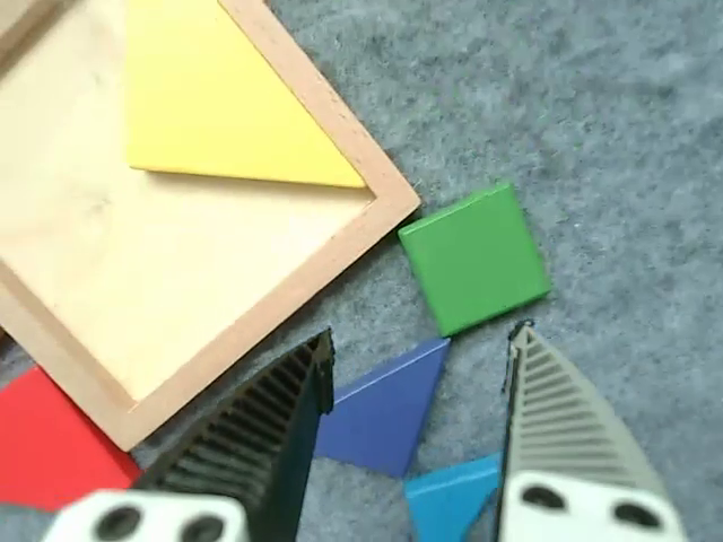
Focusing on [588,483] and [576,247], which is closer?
[588,483]

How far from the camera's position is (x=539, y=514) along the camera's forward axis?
70mm

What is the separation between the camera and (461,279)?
149 mm

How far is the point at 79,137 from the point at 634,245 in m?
0.169

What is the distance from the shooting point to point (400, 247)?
158 millimetres

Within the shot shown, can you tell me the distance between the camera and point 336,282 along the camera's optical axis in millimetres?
160

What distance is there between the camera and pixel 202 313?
0.160 meters

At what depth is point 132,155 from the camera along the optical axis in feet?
0.478

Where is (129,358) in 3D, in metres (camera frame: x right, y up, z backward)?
(-0.073, -0.027, -0.162)

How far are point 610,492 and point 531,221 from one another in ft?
0.311

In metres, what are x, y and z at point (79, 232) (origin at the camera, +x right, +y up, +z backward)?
(-0.085, 0.012, -0.156)

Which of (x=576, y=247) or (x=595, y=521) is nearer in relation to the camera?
(x=595, y=521)

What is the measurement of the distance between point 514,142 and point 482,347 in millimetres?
63

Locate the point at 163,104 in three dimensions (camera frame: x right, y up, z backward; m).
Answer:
(-0.055, 0.047, -0.143)

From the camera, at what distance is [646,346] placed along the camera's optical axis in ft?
0.527

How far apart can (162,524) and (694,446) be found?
0.550 ft

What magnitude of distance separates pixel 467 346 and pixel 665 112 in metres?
0.090

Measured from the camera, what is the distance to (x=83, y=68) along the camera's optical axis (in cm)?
14.8

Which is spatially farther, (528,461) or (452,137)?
(452,137)

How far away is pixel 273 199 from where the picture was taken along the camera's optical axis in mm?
154
